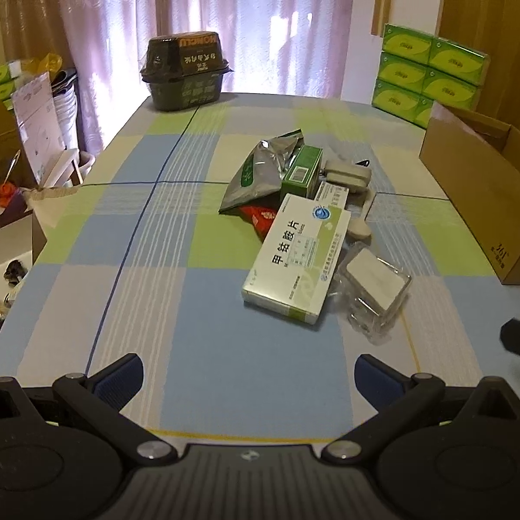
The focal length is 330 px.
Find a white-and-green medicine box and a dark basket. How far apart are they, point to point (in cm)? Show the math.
White-and-green medicine box: pixel (298, 257), depth ≈ 29.6 cm
Dark basket: pixel (185, 70), depth ≈ 56.8 cm
Offset in the image plane ≈ 45.1 cm
Depth offset = 56.8 - 29.6 = 27.2 cm
Straight-line distance = √(offset in the image plane² + depth offset²) = √(45.1² + 27.2²) = 52.7 cm
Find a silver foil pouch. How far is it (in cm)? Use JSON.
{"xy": [261, 172], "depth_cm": 39.4}
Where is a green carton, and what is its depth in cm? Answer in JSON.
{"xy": [300, 172], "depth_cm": 37.0}
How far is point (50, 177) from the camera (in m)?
1.073
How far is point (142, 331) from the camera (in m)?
0.279
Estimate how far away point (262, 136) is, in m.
0.560
